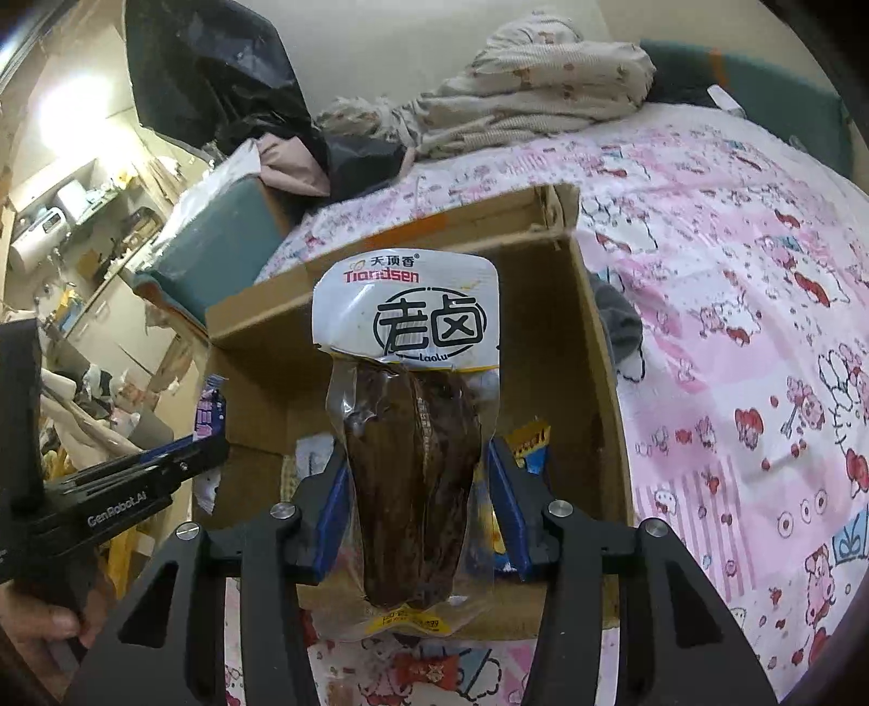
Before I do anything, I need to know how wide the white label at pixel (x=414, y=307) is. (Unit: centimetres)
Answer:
3.6 centimetres.
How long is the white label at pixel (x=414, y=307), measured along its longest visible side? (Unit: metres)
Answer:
0.061 metres.
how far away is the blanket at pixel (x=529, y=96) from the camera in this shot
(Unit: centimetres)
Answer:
60.0 centimetres.
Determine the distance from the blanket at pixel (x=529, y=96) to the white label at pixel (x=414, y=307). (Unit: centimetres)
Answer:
85.0 centimetres.
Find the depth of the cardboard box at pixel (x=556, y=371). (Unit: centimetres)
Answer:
21.6 centimetres.
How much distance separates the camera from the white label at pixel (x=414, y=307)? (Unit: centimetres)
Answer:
10.3 centimetres.
